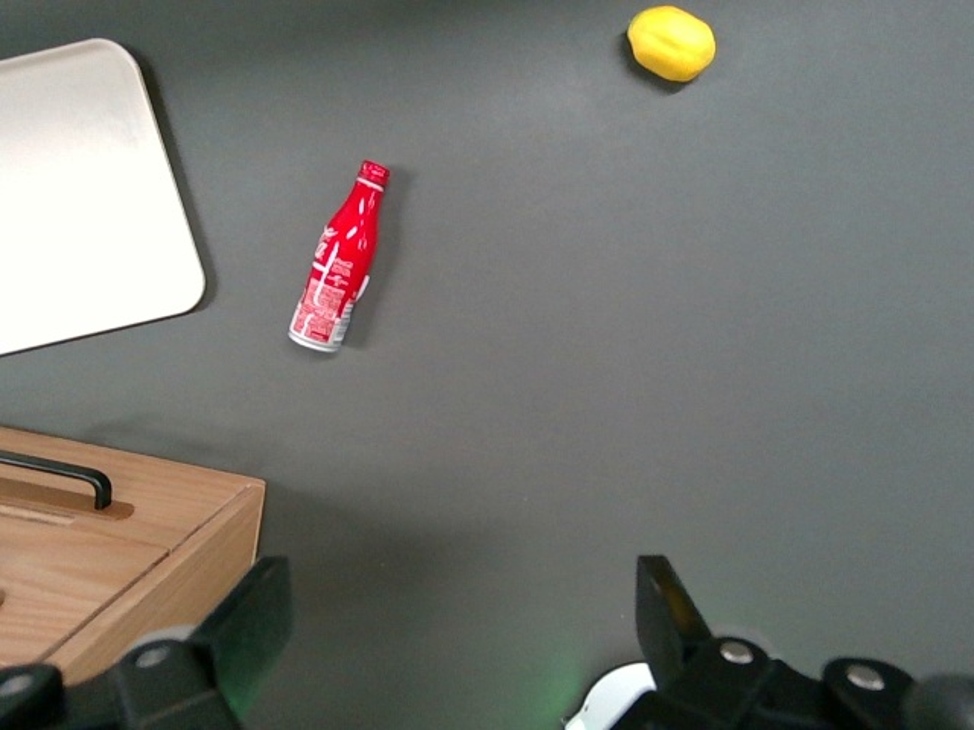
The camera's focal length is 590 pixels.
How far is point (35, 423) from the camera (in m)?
0.628
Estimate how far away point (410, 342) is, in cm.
61.9
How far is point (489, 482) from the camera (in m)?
0.643
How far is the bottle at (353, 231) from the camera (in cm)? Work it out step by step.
Actual span ≈ 18.9 cm
Opposite edges: (313, 349), (376, 165)
Apparent span = √((376 − 313)² + (349 − 165)²) = 194 px
Depth = focal length × actual span ÷ apparent span = 590 × 18.9 ÷ 194 = 57.5 cm
